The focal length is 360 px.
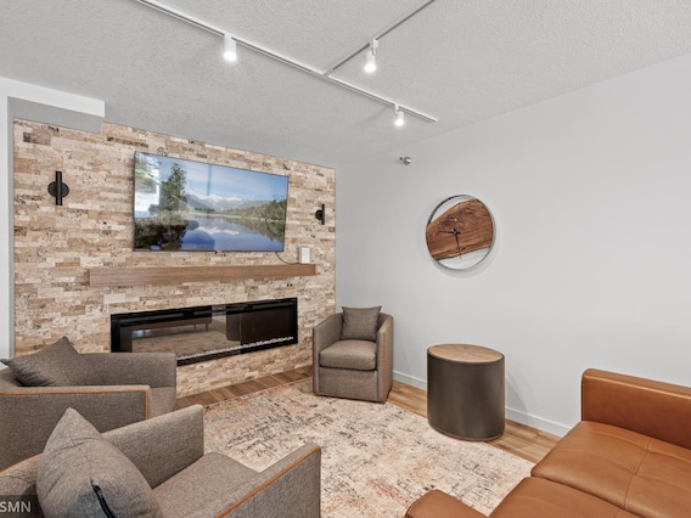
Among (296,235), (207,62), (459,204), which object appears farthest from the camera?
(296,235)

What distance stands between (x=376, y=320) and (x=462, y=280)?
3.52 ft

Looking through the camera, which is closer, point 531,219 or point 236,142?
point 531,219

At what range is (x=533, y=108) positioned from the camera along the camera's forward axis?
3001mm

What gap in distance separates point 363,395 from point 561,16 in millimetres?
3205

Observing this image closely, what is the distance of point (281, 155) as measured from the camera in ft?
14.1

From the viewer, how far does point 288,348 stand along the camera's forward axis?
4.49m

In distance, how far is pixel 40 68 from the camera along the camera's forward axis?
2319 millimetres

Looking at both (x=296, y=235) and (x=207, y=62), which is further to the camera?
(x=296, y=235)

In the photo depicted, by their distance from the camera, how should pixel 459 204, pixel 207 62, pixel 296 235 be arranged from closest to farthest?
pixel 207 62, pixel 459 204, pixel 296 235

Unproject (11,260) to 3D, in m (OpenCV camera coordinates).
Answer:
(-2.43, 0.01, 2.60)

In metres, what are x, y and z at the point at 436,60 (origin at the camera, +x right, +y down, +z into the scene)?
(0.57, -1.26, 2.29)

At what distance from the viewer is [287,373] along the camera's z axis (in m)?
4.38

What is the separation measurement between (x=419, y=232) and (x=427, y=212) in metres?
0.24

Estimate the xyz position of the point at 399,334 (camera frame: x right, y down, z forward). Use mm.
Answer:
(618, 870, 4136)

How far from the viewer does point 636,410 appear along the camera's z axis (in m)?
1.96

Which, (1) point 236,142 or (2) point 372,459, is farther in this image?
(1) point 236,142

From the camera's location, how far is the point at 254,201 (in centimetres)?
410

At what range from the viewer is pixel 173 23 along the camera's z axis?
189 centimetres

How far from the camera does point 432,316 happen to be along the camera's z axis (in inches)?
149

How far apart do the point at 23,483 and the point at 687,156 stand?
363cm

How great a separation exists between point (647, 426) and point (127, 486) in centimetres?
240

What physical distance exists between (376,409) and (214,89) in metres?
3.02
